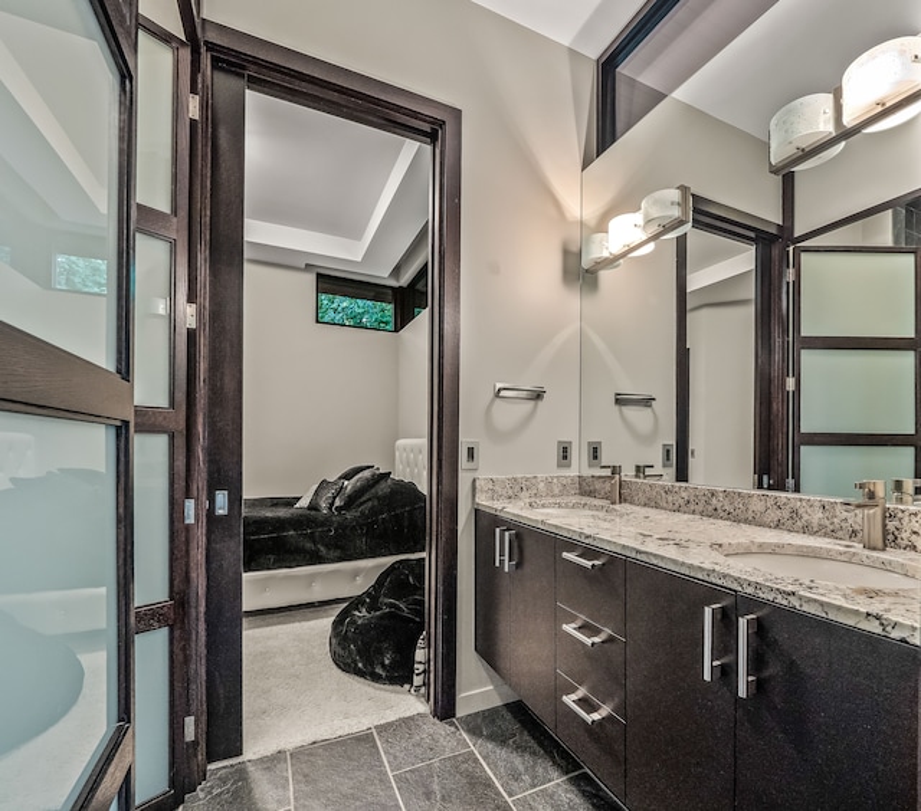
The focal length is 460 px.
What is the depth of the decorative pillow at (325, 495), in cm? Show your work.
Edges: (336, 479), (322, 512)
Actual span ≈ 28.8 cm
Apparent span = √((336 − 322)² + (512 − 479)²) = 36 px
Depth = focal length × actual span ÷ apparent span = 460 × 28.8 ÷ 36 = 368.0 cm
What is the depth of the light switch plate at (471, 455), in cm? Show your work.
Edges: (469, 440), (469, 470)
Actual span ≈ 13.0 cm
Apparent span = 470 − 440 = 30 px
Depth = focal length × actual span ÷ apparent span = 460 × 13.0 ÷ 30 = 199.3 cm
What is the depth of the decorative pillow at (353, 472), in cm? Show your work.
Edges: (337, 480), (368, 464)
Actual span ≈ 31.3 cm
Apparent span = √((368 − 337)² + (480 − 464)²) = 35 px
Depth = focal length × actual span ÷ apparent span = 460 × 31.3 ÷ 35 = 411.4 cm
